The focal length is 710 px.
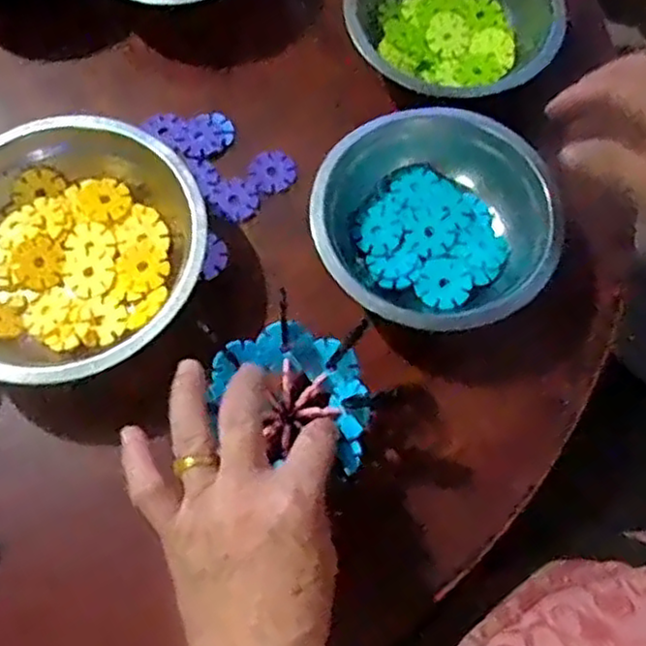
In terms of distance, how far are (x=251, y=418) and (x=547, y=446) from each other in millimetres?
181

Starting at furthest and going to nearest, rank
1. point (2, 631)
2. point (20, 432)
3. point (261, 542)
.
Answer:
point (20, 432) → point (2, 631) → point (261, 542)

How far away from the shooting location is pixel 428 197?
0.448 m

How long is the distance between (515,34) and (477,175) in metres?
0.125

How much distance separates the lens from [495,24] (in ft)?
1.611

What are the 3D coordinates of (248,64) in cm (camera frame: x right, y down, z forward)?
(-5.4, -18.8, 50.6)

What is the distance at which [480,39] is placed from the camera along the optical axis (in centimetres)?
48.8

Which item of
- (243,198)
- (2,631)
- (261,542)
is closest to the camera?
(261,542)

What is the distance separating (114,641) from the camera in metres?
0.374

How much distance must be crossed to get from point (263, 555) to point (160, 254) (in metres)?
0.210

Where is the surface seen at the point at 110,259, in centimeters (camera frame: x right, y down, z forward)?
(-13.1, -4.0, 43.8)

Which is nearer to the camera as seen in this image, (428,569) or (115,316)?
(428,569)

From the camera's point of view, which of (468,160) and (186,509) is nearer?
(186,509)

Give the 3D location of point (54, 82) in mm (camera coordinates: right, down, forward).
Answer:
(-191, -171, 498)

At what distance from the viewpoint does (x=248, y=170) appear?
0.468m

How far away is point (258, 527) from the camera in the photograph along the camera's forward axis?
309mm

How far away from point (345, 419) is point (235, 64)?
281 mm

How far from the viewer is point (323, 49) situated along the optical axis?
50.2 cm

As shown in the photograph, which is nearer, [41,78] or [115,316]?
[115,316]

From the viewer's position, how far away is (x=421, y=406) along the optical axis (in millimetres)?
414

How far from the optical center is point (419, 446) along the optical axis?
40.7 cm

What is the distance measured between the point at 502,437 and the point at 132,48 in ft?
1.212

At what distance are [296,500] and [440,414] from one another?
128 mm
